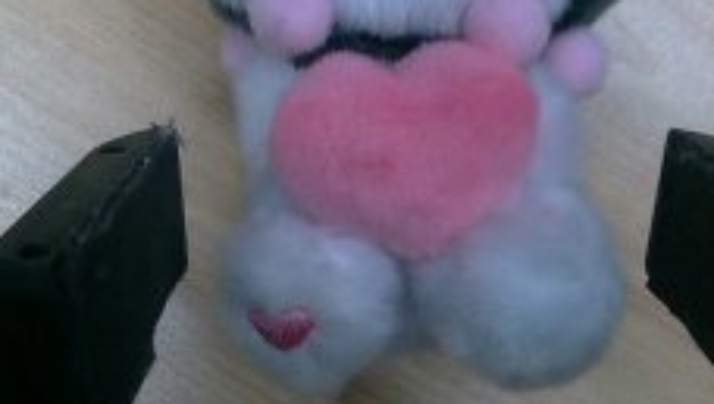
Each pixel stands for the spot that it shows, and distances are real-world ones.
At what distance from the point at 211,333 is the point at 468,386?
4.9cm

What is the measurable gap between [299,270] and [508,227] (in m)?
0.024

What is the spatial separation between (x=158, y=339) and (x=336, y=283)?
6.1 centimetres

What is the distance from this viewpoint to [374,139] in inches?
2.90

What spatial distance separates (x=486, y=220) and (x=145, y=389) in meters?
0.081

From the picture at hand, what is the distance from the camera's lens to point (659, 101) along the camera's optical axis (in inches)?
5.10

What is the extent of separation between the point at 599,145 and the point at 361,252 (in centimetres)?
7.0

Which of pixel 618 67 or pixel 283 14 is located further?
pixel 618 67

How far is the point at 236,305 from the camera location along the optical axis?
8.4 cm

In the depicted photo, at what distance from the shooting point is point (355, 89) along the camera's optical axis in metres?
0.075

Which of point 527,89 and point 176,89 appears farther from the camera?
point 176,89

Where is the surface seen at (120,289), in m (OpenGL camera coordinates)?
(-0.026, -0.009, -0.076)

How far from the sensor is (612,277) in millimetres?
77

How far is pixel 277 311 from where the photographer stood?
8.1 centimetres

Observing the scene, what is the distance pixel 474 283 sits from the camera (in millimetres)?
76

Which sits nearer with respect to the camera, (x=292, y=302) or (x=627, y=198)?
(x=292, y=302)

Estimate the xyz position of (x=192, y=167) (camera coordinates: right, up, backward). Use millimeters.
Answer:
(-30, 6, -124)

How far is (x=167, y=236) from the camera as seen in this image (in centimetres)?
9.1

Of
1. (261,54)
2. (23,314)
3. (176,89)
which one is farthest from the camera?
(176,89)

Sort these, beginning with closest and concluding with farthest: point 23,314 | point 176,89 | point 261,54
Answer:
point 23,314, point 261,54, point 176,89

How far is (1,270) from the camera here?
0.208ft

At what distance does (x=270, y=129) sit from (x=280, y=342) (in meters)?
0.025

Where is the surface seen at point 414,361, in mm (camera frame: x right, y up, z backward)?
(11, -30, -131)
